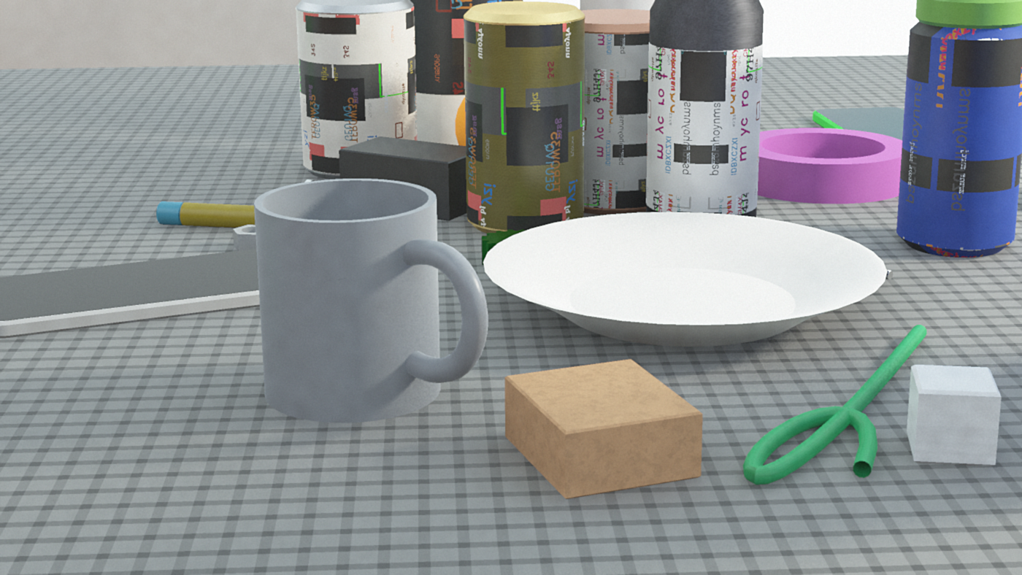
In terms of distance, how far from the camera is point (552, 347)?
28.12 inches

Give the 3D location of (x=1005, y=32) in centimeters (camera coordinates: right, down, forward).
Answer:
(24.7, -12.8, 81.0)

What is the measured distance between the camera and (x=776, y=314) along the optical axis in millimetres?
743

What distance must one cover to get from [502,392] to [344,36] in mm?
397

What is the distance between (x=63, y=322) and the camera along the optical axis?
2.424 ft

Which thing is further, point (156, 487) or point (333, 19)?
point (333, 19)

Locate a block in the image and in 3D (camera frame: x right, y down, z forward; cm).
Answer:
(953, 415), at (15.9, 4.6, 58.1)

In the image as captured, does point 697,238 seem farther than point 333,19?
No

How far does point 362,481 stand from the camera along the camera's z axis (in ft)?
1.90

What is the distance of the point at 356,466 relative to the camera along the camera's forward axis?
590 mm

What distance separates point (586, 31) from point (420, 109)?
21.9cm

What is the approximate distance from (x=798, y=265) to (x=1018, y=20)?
0.17 metres

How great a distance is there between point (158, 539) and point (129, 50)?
4.03m

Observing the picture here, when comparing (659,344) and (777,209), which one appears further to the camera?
(777,209)

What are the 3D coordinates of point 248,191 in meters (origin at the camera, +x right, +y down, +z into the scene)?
(-0.162, -0.059, 0.998)

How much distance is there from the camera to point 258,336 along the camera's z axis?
2.404 feet

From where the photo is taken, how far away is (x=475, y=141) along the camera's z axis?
88.4 centimetres

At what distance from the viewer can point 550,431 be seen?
0.57m
